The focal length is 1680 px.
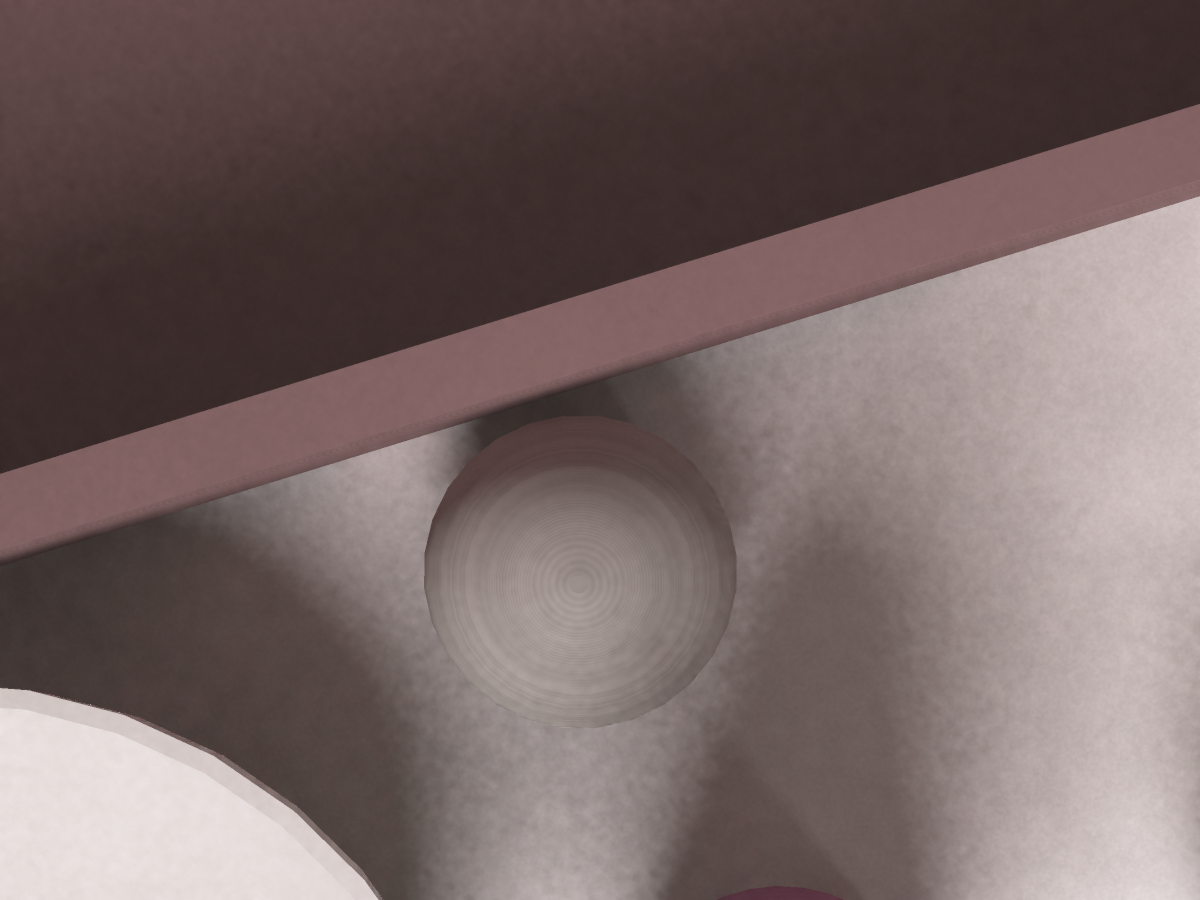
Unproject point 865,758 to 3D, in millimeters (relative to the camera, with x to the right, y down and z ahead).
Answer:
(50, 58, 315)

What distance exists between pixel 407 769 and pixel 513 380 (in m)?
0.10

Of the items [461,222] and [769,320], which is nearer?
[769,320]

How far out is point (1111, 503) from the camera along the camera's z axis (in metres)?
0.31

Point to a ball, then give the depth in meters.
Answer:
[580,571], 0.261 meters

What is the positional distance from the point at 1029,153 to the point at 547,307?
118mm

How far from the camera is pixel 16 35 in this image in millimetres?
310

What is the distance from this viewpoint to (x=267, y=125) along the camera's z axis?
31.0 cm

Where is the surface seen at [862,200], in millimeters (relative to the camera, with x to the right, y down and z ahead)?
(48, -46, 311)

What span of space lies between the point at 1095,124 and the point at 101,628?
207mm

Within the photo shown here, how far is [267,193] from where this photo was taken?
310 millimetres

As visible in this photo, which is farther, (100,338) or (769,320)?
(100,338)

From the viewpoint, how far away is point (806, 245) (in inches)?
9.40

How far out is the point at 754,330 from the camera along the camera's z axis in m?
0.30

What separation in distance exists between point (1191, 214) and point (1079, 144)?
0.09 metres

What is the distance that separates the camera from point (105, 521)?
0.26m

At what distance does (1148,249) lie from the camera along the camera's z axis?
0.31 meters
